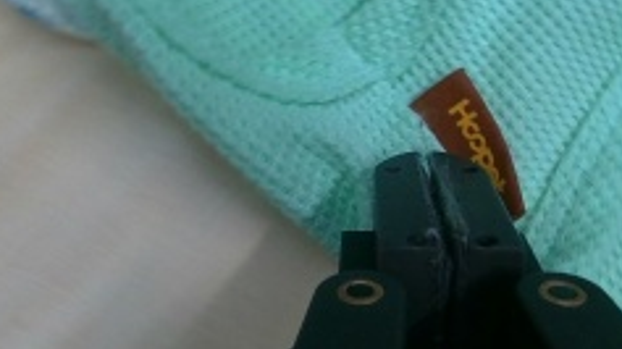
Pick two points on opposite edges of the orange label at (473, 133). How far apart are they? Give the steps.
Physical span ≈ 2.5 cm
Endpoints: (434, 84), (522, 196)
Apparent span = √((522 - 434)² + (196 - 84)²) = 142 px
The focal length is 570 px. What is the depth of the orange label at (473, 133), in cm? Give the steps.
Distance = focal length × physical span / apparent span = 570 × 2.5 / 142 = 10.0 cm
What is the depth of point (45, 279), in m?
0.121
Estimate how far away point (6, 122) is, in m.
0.128
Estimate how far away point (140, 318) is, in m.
0.122
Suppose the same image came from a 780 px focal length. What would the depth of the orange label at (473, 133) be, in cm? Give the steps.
Distance = focal length × physical span / apparent span = 780 × 2.5 / 142 = 13.7 cm
